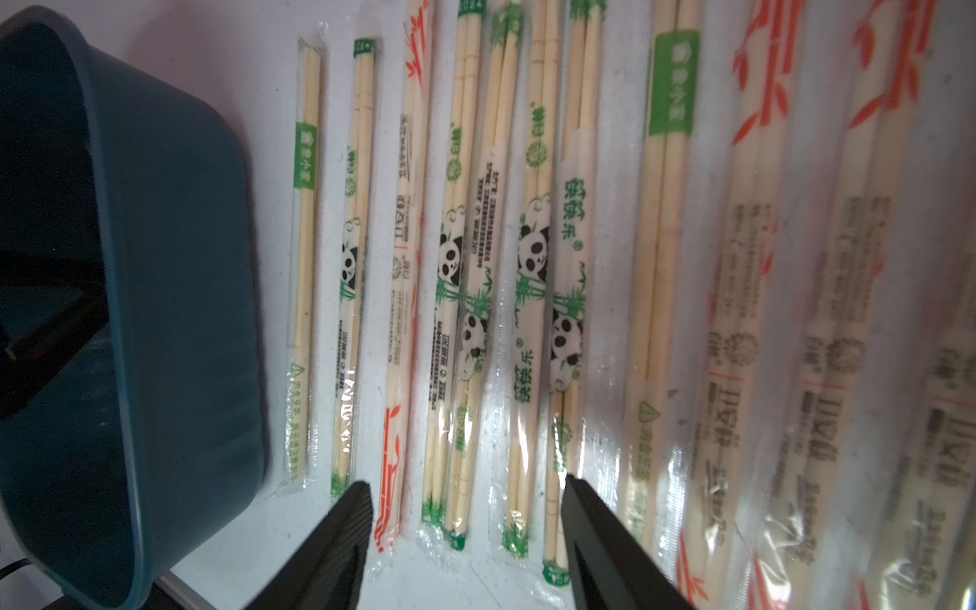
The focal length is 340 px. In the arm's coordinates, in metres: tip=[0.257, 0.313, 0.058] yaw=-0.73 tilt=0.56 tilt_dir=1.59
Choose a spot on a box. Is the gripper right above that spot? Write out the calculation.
Box: pixel (175, 264)
Going straight down, the gripper lands at: (519, 437)
Gap right in the image ≈ -0.138 m
Gap up in the image ≈ 0.061 m
Image right, in the arm's axes = (cos(yaw), sin(yaw)) = (cos(-0.73), sin(-0.73)) = (0.745, -0.667)
Image up, in the arm's axes = (-sin(yaw), cos(yaw)) = (0.667, 0.745)
Move = gap right × image right + gap up × image up = -0.138 × (0.745, -0.667) + 0.061 × (0.667, 0.745) = (-0.062, 0.137) m
Target = tip + move = (0.257, 0.313) + (-0.062, 0.137) = (0.195, 0.450) m
Distance to move = √((-0.062)² + 0.137²) = 0.150 m
Lined up (within 0.02 m)? 0.150 ≥ 0.02, so no
